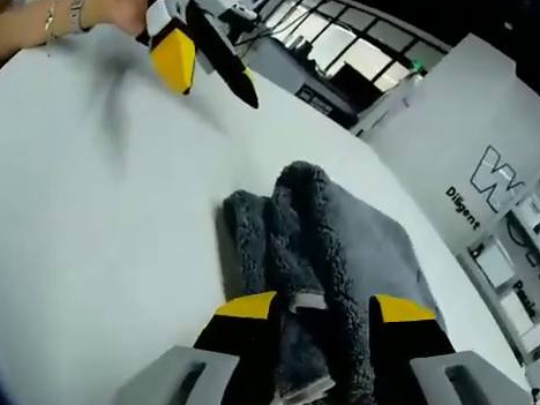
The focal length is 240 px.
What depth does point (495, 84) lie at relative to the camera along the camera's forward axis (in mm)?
1507

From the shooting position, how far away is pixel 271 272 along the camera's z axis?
5.89 inches

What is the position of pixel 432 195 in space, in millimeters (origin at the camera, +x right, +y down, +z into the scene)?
(1673, -50, 2139)

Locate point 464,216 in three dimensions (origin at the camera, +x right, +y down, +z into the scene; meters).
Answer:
(1.918, 0.180, 1.875)

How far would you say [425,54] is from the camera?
8.366 feet

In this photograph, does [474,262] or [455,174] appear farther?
[455,174]

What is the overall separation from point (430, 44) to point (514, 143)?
2.064 meters

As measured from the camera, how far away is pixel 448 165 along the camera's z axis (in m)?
2.004

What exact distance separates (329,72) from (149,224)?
4.506 m

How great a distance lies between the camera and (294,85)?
6.772 feet

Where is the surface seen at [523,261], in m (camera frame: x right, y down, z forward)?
(2.350, 0.658, 1.324)

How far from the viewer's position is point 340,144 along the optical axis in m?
0.656

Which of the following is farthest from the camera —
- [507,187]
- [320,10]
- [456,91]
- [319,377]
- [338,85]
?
[320,10]

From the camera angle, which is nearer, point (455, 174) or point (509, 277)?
point (509, 277)

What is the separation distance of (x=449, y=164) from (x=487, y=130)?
0.589 m

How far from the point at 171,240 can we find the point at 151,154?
0.082 metres

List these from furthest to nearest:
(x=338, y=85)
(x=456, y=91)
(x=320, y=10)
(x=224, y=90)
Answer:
(x=320, y=10)
(x=338, y=85)
(x=456, y=91)
(x=224, y=90)

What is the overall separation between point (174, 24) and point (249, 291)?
182mm

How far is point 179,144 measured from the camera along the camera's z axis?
21.9 centimetres

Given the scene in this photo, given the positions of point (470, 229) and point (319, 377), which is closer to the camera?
point (319, 377)

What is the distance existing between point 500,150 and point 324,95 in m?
1.939

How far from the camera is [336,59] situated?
3744mm

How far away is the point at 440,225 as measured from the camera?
81.04 inches
